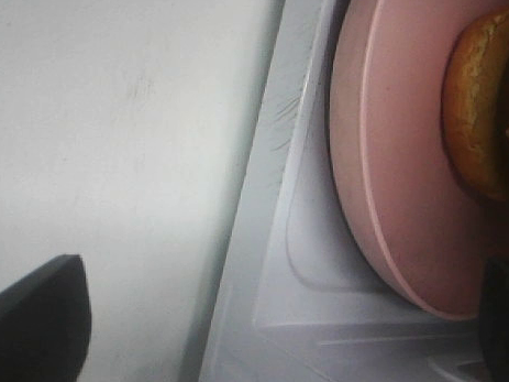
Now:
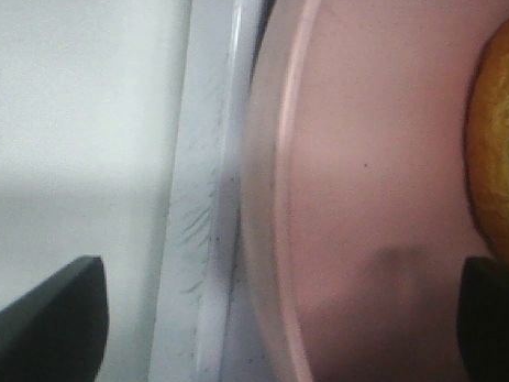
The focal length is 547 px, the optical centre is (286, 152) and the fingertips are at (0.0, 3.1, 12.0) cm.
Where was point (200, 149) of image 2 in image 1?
[292, 65]
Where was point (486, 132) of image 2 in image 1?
[458, 80]
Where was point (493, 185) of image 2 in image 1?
[459, 113]
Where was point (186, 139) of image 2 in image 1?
[281, 59]
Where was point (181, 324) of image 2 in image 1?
[270, 168]
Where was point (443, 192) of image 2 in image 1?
[427, 115]
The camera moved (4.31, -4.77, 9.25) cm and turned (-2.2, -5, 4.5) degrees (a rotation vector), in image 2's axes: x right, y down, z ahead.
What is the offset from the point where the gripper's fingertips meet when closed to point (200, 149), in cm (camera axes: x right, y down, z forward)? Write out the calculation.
Match in image 1: (292, 65)
Lens distortion: small
With the camera's turn undone = (292, 65) rotated by (2.2, 5, -4.5) degrees = (332, 41)
Parallax in x = 332 - 200 = 132 px
Pixels from centre = 332 - 286 = 46 px
Depth = (focal length × move right - pixels from centre × move ahead) / parallax = (547 × 4.31 - 46 × 9.25) / 132 = (2357.57 - 425.5) / 132 = 1932.07 / 132 = 14.6 cm
Right of the camera = (x - centre x) × depth / focal length = (200 - 286) × 14.6 / 547 = -2.3 cm
Down from the camera = (y - centre y) × depth / focal length = (149 - 152) × 14.6 / 547 = -0.1 cm
From the fingertips = (right, down, depth) - fingertips = (-2.3, -0.1, 14.6) - (0.0, 3.1, 12.0) = (-2.3, -3.2, 2.6) cm
If I closed now, would that point be between the fingertips? no
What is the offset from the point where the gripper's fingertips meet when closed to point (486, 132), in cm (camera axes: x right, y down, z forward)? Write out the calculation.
Match in image 1: (458, 80)
Lens distortion: small
With the camera's turn undone = (458, 80) rotated by (2.2, 5, -4.5) degrees = (506, 40)
Parallax in y = 40 - 132 = -92 px
Pixels from centre = 40 - 152 = -112 px
Depth = (focal length × move down - pixels from centre × move ahead) / parallax = (547 × (-4.77) - (-112) × 9.25) / (-92) = (-2609.19 - (-1036)) / (-92) = -1573.19 / (-92) = 17.1 cm
Right of the camera = (x - centre x) × depth / focal length = (486 - 286) × 17.1 / 547 = 6.3 cm
Down from the camera = (y - centre y) × depth / focal length = (132 - 152) × 17.1 / 547 = -0.6 cm
From the fingertips = (right, down, depth) - fingertips = (6.3, -0.6, 17.1) - (0.0, 3.1, 12.0) = (6.3, -3.7, 5.1) cm
If I closed now, would that point be between the fingertips? no
